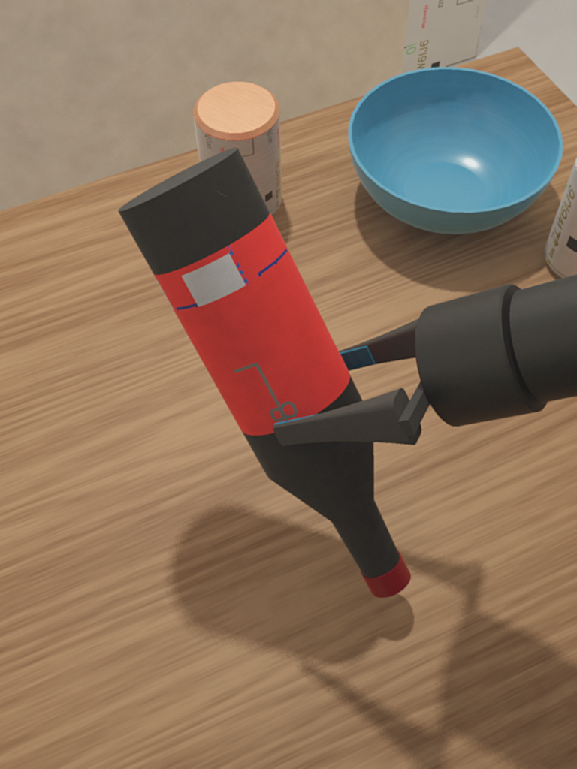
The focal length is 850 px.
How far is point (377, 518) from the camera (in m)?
0.55
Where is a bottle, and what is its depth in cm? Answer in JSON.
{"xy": [263, 344], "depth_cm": 47.4}
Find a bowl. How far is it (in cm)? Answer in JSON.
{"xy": [454, 148], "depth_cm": 83.6}
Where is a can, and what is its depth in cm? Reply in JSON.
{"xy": [244, 129], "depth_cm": 70.5}
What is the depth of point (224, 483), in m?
0.65
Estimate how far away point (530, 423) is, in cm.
67.5
